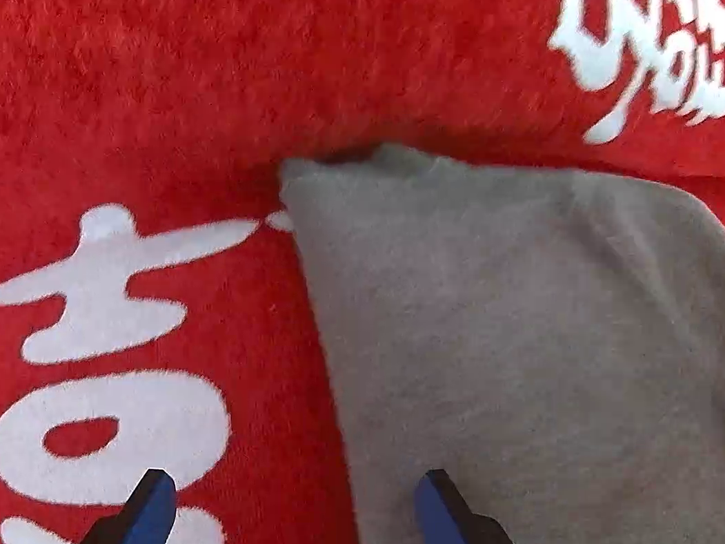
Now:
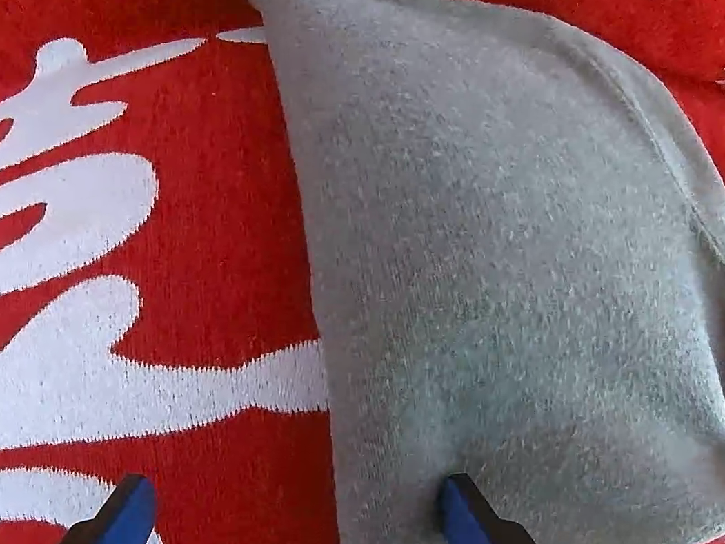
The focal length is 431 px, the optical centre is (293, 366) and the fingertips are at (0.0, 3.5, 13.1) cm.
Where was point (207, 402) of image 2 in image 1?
out of view
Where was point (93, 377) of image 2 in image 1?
out of view
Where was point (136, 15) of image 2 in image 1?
[183, 184]
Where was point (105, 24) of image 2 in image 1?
[151, 192]
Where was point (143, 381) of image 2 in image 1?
out of view
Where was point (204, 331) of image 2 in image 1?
out of view
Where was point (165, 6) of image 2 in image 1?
[214, 176]
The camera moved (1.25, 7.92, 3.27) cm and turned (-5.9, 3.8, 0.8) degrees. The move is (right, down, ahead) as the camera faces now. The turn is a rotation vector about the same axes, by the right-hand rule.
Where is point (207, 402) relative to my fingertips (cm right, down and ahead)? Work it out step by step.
Match in image 1: out of view, so can't triangulate
Depth by eye ≈ 13.7 cm
Right of the camera = (x - centre x) × depth / focal length = (207 - 293) × 13.7 / 431 = -2.7 cm
Down from the camera = (y - centre y) × depth / focal length = (402 - 366) × 13.7 / 431 = 1.1 cm
Offset = (right, down, depth) - fingertips = (-2.7, 1.1, 13.7) - (0.0, 3.5, 13.1) = (-2.7, -2.4, 0.6) cm
Is that point where the fingertips would close? no
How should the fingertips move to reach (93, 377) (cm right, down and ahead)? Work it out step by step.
Match in image 1: out of view, so can't triangulate
Depth by eye ≈ 13.8 cm
Right of the camera ≈ -7.0 cm
Down from the camera ≈ 0.4 cm
Offset = (right, down, depth) - fingertips = (-7.0, 0.4, 13.8) - (0.0, 3.5, 13.1) = (-7.0, -3.1, 0.7) cm
Is that point where the fingertips would close? no
